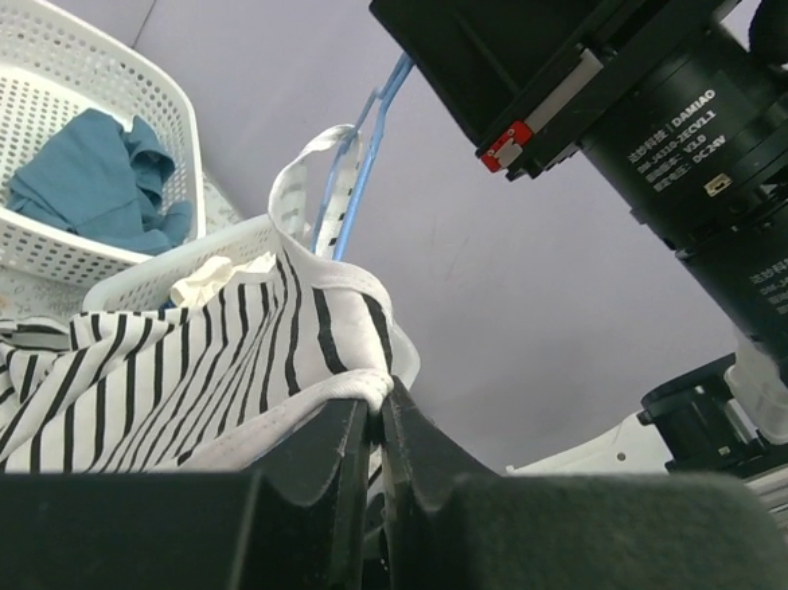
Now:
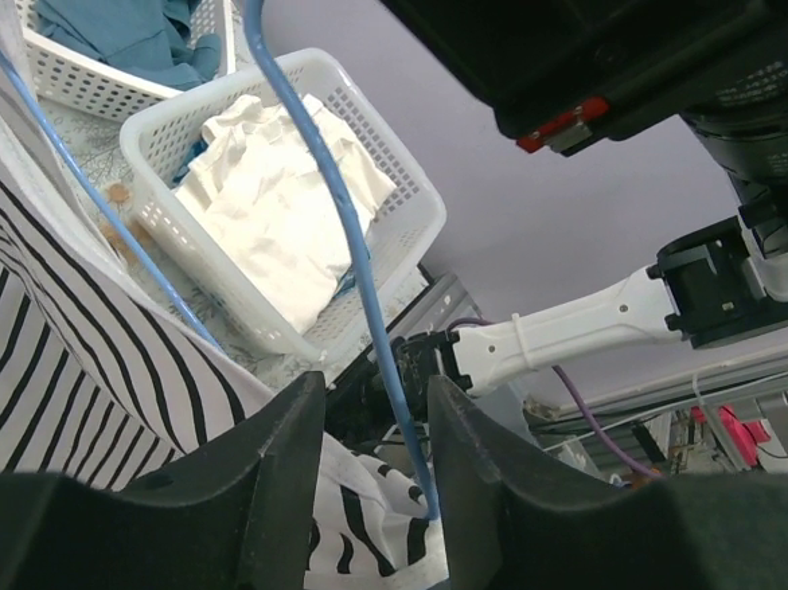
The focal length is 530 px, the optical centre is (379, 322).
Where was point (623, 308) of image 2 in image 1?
[620, 456]
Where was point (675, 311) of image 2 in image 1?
[672, 457]
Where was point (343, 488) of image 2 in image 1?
moved
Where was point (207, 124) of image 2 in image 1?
[176, 286]
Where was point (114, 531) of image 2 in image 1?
on the gripper
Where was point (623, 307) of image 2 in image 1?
[620, 455]
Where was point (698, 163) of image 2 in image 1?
[658, 299]
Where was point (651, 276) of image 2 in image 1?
[643, 422]
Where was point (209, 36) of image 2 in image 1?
[180, 203]
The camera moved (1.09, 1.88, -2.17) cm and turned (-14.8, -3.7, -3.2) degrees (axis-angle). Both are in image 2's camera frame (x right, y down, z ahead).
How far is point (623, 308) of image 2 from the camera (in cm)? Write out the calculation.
Match in image 1: (620, 456)
Lens distortion: small
Without the rotation = (620, 456) rotated by (14.8, 3.7, 3.2) degrees = (649, 332)
Parallax in x = 649 - 623 = 26 px
Pixels from centre = 649 - 379 = 270 px
Depth = (focal length * move right - pixels from centre * move ahead) / parallax = (530 * 1.09 - 270 * (-2.17)) / 26 = (577.7 - (-585.9)) / 26 = 1163.6 / 26 = 44.8 cm
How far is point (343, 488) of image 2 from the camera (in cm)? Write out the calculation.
Match in image 1: it moved, so can't triangulate
Depth ≈ 16.1 cm
